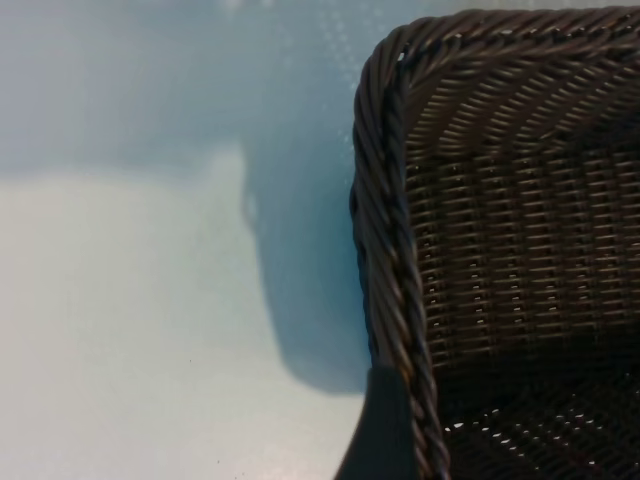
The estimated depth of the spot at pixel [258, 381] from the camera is 284mm.
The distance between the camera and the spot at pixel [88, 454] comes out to 266mm.
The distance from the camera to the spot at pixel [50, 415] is 262mm.
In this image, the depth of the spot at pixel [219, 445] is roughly 280mm.
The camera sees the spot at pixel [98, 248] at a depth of 266mm.
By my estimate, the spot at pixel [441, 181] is 283mm from the camera.
